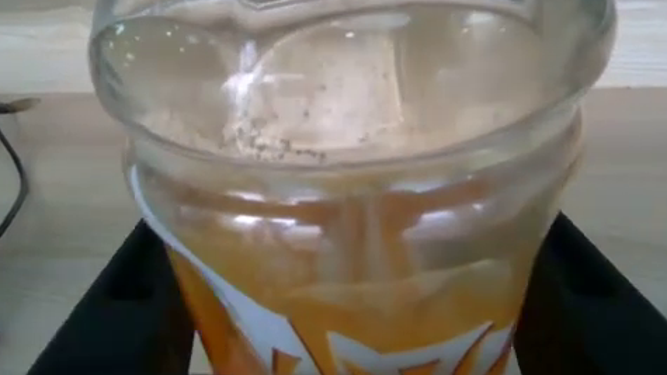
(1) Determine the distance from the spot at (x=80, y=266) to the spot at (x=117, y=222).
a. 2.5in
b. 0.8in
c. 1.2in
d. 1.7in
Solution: d. 1.7in
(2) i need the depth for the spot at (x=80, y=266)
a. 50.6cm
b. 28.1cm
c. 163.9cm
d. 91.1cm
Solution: b. 28.1cm
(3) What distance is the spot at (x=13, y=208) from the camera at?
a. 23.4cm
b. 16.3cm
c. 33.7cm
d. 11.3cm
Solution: c. 33.7cm
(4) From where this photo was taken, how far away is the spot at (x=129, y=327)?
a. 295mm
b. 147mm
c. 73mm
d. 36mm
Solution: c. 73mm
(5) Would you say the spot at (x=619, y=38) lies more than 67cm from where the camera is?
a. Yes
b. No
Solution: b. No
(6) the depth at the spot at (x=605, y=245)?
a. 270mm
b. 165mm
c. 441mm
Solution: a. 270mm
